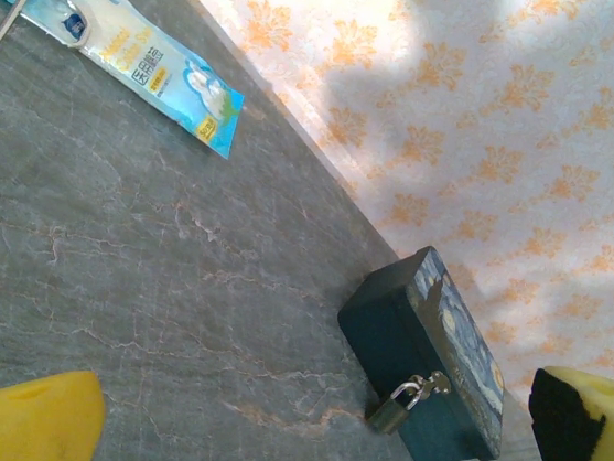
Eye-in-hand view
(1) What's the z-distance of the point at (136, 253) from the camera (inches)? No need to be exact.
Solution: 10 inches.
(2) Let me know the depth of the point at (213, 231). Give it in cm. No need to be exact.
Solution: 32 centimetres.
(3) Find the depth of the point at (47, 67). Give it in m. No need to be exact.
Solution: 0.26 metres.
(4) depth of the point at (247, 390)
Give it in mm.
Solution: 280 millimetres.
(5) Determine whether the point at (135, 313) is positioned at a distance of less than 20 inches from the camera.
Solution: Yep.
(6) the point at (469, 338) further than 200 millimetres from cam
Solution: Yep.
